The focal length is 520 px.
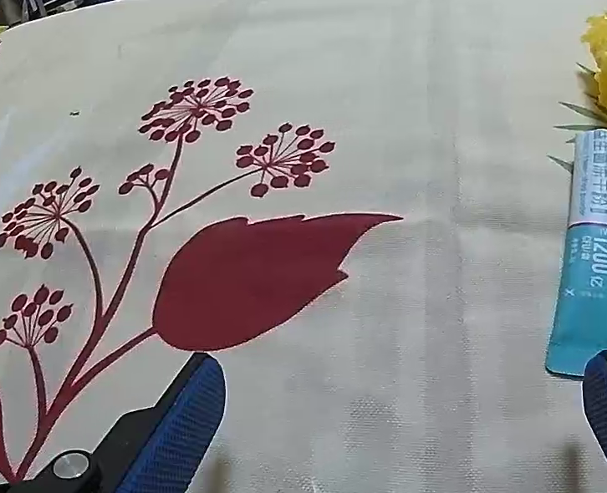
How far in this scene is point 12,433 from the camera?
14.5 cm

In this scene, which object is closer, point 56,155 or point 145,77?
point 56,155

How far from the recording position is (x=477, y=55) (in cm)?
23.5

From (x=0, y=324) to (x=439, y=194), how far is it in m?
0.175

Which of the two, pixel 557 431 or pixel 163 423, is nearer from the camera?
pixel 163 423

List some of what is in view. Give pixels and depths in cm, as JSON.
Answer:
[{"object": "teal stick packet", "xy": [596, 261], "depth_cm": 13.7}, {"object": "cream tablecloth", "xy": [404, 85], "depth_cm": 22.5}]

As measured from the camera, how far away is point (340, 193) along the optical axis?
18.6cm

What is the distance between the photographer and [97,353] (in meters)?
0.160

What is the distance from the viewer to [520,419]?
0.397ft

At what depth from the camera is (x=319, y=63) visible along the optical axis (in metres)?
0.251

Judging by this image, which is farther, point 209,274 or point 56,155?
point 56,155

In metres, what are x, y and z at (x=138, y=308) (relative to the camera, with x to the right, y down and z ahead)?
(-0.057, 0.021, 0.169)

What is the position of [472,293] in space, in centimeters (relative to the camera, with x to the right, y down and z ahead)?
(5.0, 1.4, 14.9)

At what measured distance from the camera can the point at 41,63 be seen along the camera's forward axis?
32.8cm

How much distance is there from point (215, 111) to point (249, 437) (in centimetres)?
15.7

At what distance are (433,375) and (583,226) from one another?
0.224 ft

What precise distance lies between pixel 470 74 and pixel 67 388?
213 mm

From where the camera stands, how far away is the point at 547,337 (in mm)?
134
